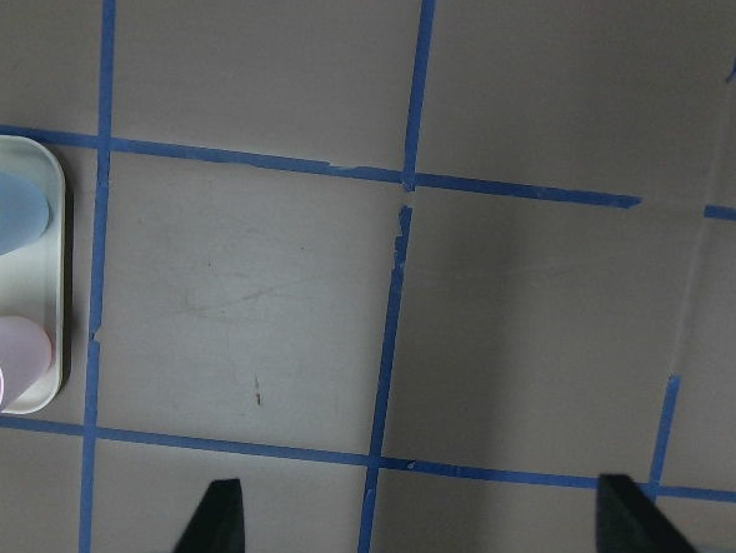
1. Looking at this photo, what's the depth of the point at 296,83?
44.2 cm
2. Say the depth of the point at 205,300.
46.8 cm
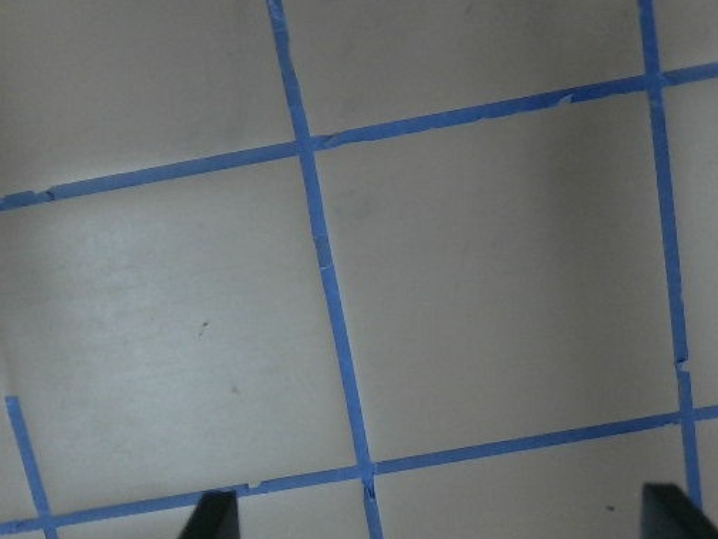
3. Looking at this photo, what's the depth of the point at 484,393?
47.5 cm
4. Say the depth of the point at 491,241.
45.4 cm
